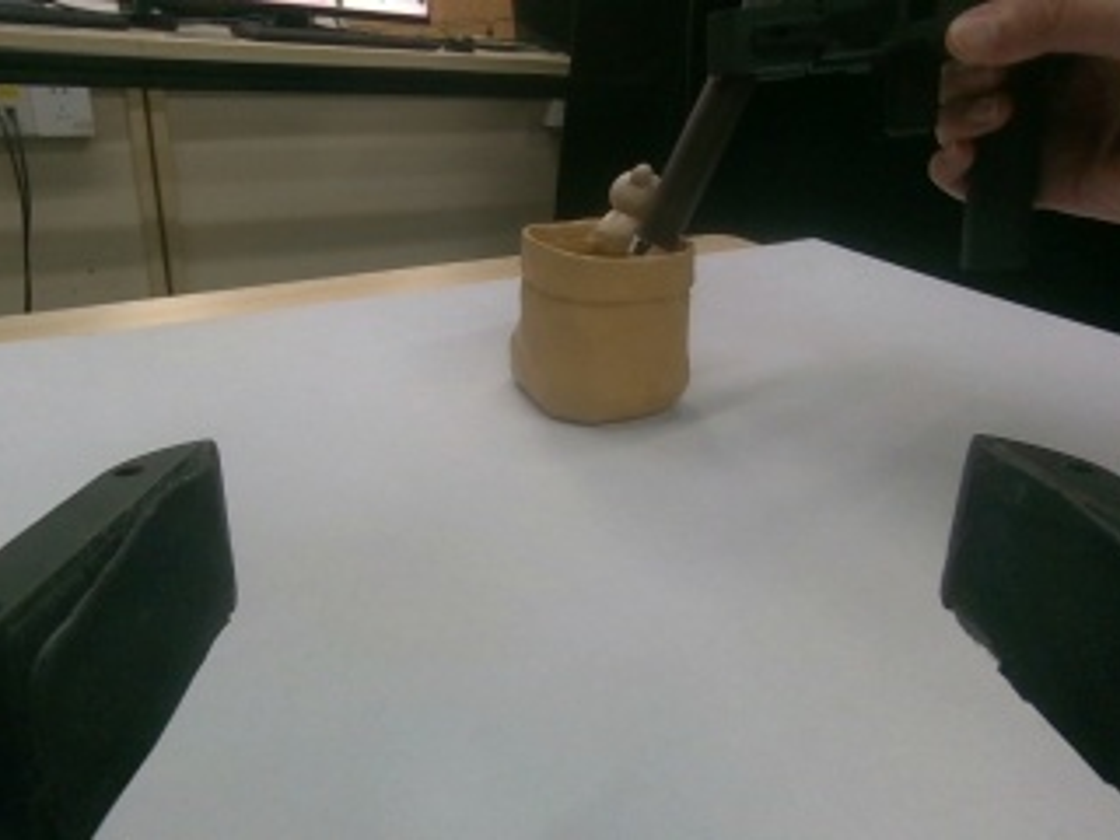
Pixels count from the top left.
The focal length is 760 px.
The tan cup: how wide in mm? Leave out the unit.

75

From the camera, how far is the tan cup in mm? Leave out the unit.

327

